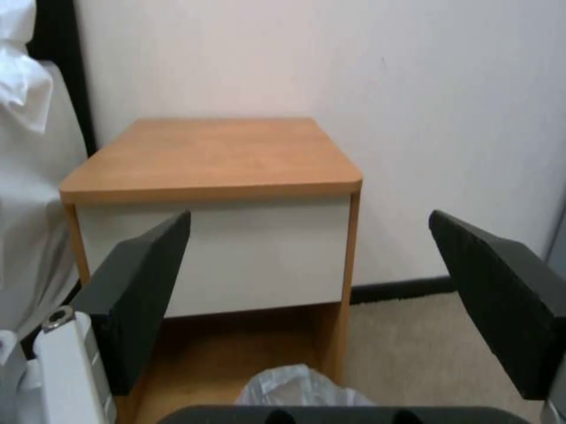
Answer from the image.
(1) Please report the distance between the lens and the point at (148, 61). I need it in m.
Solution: 0.606 metres
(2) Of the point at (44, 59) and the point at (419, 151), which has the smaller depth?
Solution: the point at (44, 59)
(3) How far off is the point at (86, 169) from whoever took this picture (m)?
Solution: 0.390 metres
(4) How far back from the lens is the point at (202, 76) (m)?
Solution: 0.632 metres
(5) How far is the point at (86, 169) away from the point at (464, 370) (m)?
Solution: 0.896 metres
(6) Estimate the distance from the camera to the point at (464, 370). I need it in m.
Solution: 0.744 metres
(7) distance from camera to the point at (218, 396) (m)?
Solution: 0.579 metres
